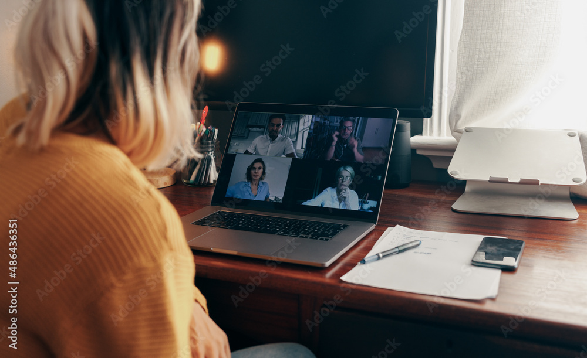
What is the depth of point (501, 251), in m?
0.66
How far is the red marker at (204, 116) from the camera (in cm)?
124.1
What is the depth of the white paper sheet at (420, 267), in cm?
62.1
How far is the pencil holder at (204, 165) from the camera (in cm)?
119.6
